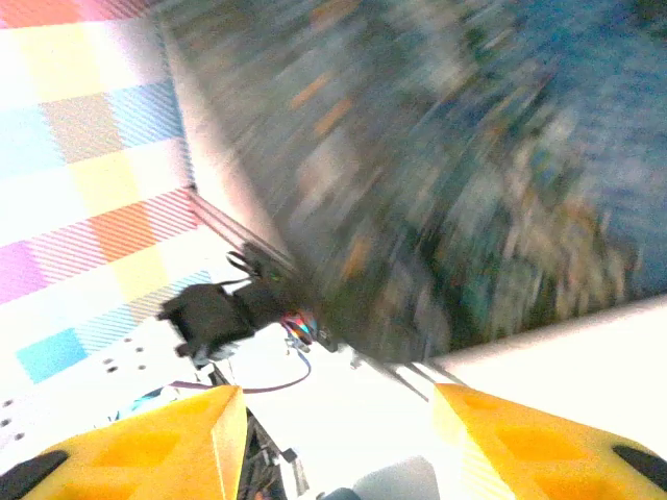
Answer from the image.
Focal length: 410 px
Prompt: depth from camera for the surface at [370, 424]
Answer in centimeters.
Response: Its depth is about 49.2 centimeters.

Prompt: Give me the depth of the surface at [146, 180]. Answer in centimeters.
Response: Maybe 67.3 centimeters.

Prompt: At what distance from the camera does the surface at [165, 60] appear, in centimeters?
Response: Somewhere near 61.9 centimeters.

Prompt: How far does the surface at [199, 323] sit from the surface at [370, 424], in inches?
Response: ~9.3 inches

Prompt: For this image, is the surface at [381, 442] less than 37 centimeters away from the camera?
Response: no

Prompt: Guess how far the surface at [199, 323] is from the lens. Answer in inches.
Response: The surface at [199, 323] sits about 17.0 inches away.

